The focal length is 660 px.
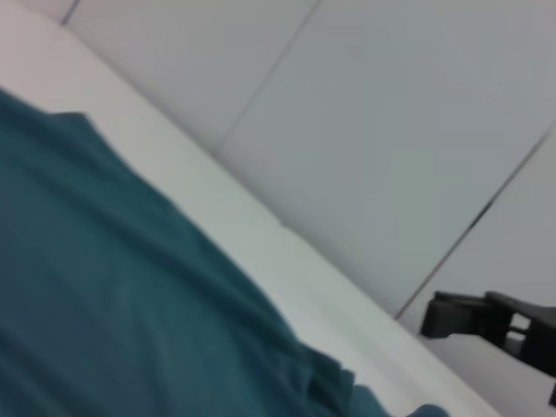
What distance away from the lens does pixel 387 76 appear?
3.110 feet

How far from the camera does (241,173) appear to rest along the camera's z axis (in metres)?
1.046

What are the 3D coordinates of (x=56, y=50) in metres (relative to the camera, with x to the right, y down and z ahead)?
(-0.330, -0.236, 1.003)

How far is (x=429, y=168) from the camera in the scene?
91.1 cm

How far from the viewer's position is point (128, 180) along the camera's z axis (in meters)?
0.660

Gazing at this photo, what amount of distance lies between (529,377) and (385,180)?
316 millimetres

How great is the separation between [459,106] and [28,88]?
0.542 m

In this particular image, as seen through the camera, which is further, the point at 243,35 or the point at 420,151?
the point at 243,35

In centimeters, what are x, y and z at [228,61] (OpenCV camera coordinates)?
(-7.9, -23.7, 107.1)

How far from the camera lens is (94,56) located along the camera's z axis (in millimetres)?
1160

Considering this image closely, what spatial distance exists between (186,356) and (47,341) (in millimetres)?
104

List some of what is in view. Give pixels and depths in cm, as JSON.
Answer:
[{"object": "teal cloth", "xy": [75, 310], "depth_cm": 40.2}]

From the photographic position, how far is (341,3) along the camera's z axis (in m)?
0.988

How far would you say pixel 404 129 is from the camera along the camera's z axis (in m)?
0.931

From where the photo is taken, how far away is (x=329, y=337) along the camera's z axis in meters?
0.657

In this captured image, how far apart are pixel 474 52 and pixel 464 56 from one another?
0.013 m

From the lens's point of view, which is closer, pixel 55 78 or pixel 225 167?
pixel 55 78

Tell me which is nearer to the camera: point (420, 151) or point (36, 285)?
point (36, 285)
